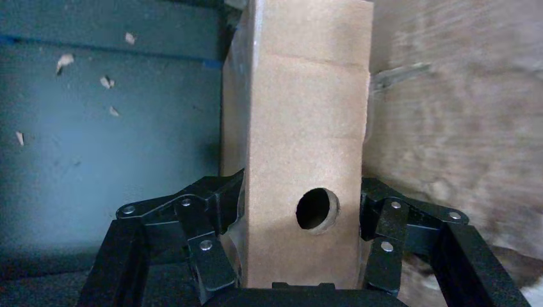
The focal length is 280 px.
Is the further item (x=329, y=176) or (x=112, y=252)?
(x=329, y=176)

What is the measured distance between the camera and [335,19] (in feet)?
0.38

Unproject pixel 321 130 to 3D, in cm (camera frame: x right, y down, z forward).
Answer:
(2.0, -1.1, 11.8)

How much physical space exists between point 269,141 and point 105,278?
0.228 ft

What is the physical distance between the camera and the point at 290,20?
0.11 m

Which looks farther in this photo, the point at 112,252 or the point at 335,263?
the point at 335,263

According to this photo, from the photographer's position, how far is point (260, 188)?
11.2cm

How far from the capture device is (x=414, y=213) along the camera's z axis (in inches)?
4.41

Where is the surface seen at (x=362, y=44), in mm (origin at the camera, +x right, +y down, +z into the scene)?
(38, -48, 120)

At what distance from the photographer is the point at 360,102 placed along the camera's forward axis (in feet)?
0.40

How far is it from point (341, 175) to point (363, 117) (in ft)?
0.09

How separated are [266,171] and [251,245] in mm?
31

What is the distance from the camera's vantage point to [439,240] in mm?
103

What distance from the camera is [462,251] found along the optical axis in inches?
3.48

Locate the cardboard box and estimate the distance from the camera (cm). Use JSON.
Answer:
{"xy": [300, 127], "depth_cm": 11.5}

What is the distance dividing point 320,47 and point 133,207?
9.8 cm

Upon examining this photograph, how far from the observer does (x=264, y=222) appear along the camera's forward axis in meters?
0.11
